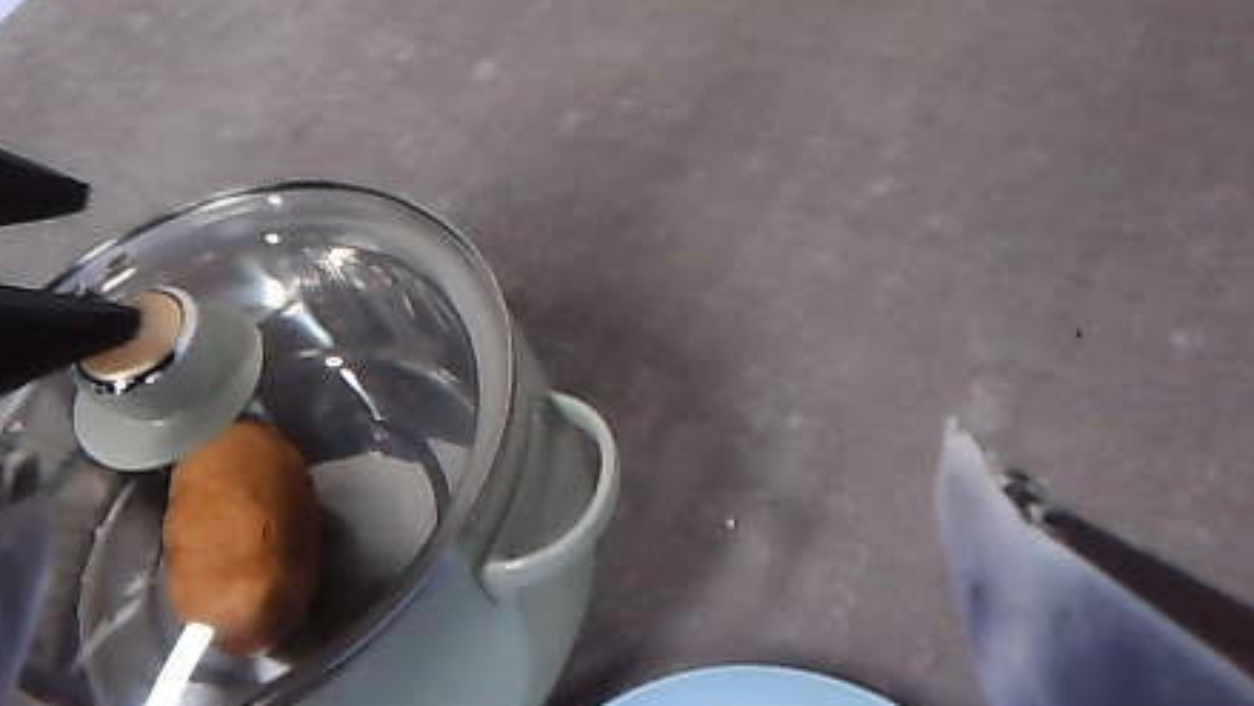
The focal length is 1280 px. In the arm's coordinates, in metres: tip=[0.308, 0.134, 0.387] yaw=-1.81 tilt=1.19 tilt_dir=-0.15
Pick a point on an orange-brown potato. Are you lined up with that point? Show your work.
Orange-brown potato: at (238, 504)
Spot straight below the gripper: below the image
Error right in the image ≈ -0.160 m
Error up in the image ≈ 0.201 m
Image right, in the arm's axes = (cos(yaw), sin(yaw)) = (cos(-1.81), sin(-1.81)) = (-0.237, -0.972)
Image up, in the arm's axes = (-sin(yaw), cos(yaw)) = (0.972, -0.237)
Move = error right * image right + error up * image up = -0.160 * (-0.237, -0.972) + 0.201 * (0.972, -0.237) = (0.233, 0.108) m
Goal = tip + move = (0.308, 0.134) + (0.233, 0.108) = (0.541, 0.242) m
Length of the move = sqrt(0.233^2 + 0.108^2) = 0.257 m
Lined up (within 0.02 m)? 0.257 >= 0.02, so no
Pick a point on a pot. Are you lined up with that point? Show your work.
Pot: at (467, 481)
Spot straight below the gripper: below the image
Error right in the image ≈ -0.065 m
Error up in the image ≈ 0.175 m
Image right, in the arm's axes = (cos(yaw), sin(yaw)) = (cos(-1.81), sin(-1.81)) = (-0.237, -0.972)
Image up, in the arm's axes = (-sin(yaw), cos(yaw)) = (0.972, -0.237)
Move = error right * image right + error up * image up = -0.065 * (-0.237, -0.972) + 0.175 * (0.972, -0.237) = (0.186, 0.022) m
Goal = tip + move = (0.308, 0.134) + (0.186, 0.022) = (0.494, 0.156) m
Length of the move = sqrt(0.186^2 + 0.022^2) = 0.187 m
Lined up (within 0.02 m)? 0.187 >= 0.02, so no
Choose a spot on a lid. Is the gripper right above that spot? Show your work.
Lid: at (378, 315)
Spot straight below the gripper: below the image
Error right in the image ≈ -0.115 m
Error up in the image ≈ 0.294 m
Image right, in the arm's axes = (cos(yaw), sin(yaw)) = (cos(-1.81), sin(-1.81)) = (-0.237, -0.972)
Image up, in the arm's axes = (-sin(yaw), cos(yaw)) = (0.972, -0.237)
Move = error right * image right + error up * image up = -0.115 * (-0.237, -0.972) + 0.294 * (0.972, -0.237) = (0.313, 0.042) m
Goal = tip + move = (0.308, 0.134) + (0.313, 0.042) = (0.621, 0.176) m
Length of the move = sqrt(0.313^2 + 0.042^2) = 0.316 m
Lined up (within 0.02 m)? 0.316 >= 0.02, so no
